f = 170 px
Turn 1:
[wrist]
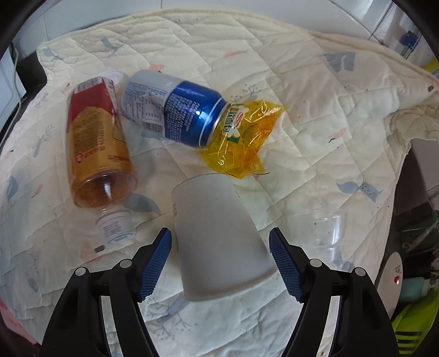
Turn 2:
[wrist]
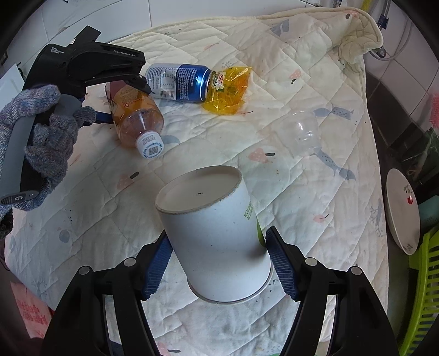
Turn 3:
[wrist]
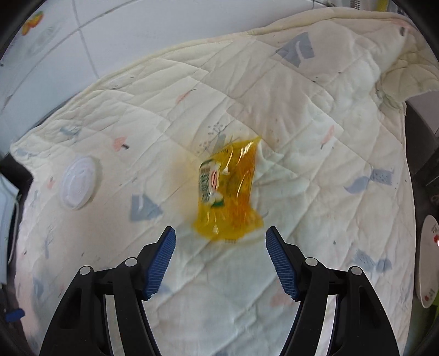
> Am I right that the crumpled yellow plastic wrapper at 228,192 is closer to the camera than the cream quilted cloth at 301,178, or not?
yes
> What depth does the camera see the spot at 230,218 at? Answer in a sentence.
It's about 6.1 inches away.
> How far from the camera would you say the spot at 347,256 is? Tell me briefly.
Approximately 5.4 inches.
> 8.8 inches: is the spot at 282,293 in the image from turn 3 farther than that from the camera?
no
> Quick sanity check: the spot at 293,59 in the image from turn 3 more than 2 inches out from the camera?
yes
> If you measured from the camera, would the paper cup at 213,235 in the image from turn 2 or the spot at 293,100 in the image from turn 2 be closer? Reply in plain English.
The paper cup at 213,235 in the image from turn 2, I think.
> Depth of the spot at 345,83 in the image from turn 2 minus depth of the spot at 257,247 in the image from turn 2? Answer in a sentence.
It's 4.3 inches deeper.
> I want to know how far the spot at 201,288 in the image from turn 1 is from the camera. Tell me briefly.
Roughly 3.5 inches from the viewpoint.
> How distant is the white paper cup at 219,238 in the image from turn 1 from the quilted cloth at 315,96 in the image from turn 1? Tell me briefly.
Around 6.9 inches.
